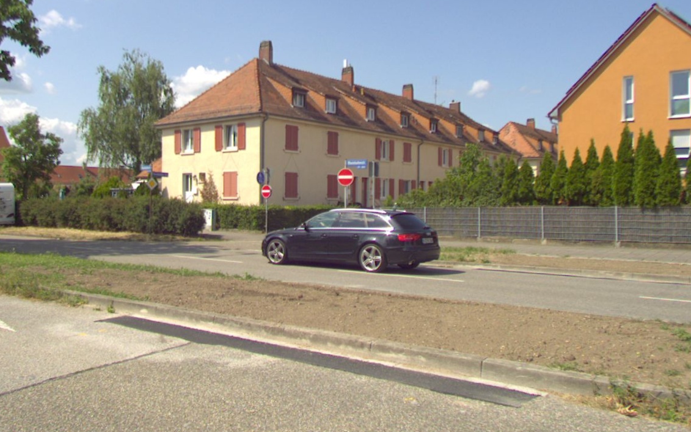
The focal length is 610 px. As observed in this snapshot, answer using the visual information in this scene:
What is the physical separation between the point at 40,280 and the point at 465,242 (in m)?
8.49

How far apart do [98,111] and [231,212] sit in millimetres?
23616

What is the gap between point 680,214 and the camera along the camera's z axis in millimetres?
19805

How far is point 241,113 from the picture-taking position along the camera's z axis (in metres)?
33.5

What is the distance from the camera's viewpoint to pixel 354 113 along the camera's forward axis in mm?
43147

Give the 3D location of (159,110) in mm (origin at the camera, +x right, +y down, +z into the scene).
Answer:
(-15253, -8359, 48065)

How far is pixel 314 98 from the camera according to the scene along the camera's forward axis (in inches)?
1554

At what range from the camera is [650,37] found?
3320 cm

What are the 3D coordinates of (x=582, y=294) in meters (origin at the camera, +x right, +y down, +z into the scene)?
(3.94, 1.28, 11.26)

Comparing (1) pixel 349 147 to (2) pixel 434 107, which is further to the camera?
(2) pixel 434 107

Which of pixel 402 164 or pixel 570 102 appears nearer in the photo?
pixel 570 102

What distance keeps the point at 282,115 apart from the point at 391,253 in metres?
22.1

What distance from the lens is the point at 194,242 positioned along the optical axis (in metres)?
25.7

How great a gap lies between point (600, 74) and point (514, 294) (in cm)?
2724

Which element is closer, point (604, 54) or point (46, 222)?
point (46, 222)

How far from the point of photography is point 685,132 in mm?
32720

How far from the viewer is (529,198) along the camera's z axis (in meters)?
22.3

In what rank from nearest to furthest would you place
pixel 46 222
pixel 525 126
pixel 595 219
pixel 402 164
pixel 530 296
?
pixel 530 296 < pixel 595 219 < pixel 46 222 < pixel 402 164 < pixel 525 126

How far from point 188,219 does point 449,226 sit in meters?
15.5

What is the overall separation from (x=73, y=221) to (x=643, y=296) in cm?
2770

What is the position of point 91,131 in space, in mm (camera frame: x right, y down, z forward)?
(-20122, -6528, 45707)

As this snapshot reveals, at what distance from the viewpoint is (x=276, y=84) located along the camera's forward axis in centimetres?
3683

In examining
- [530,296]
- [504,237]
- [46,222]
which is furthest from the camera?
[46,222]
